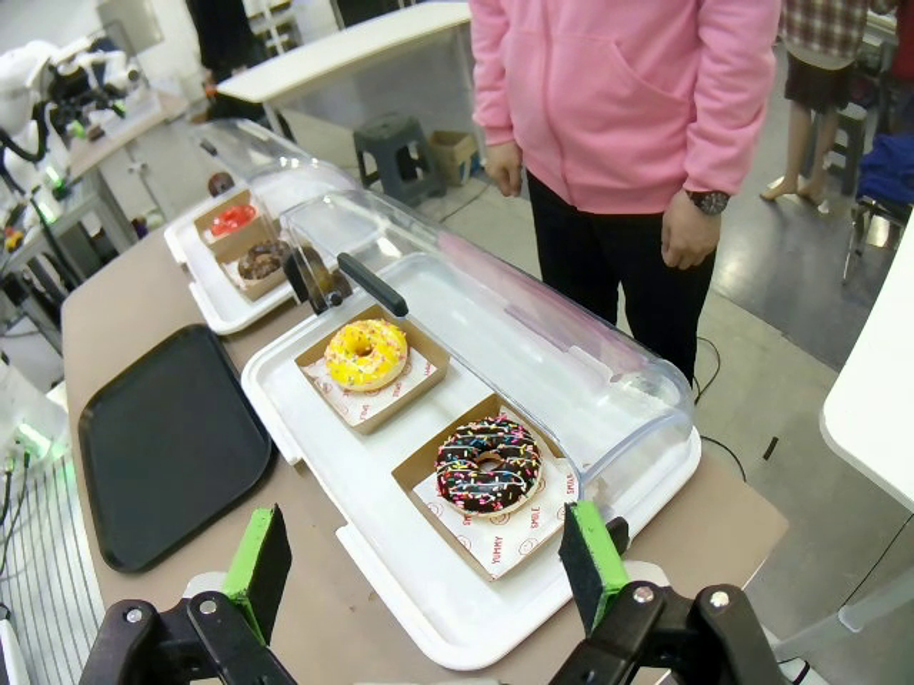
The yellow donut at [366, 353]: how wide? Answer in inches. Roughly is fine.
4 inches
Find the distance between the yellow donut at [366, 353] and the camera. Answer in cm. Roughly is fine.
58 centimeters
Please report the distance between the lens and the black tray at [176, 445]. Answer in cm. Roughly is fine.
58 centimeters
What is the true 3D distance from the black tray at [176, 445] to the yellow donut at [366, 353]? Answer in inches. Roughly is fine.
11 inches
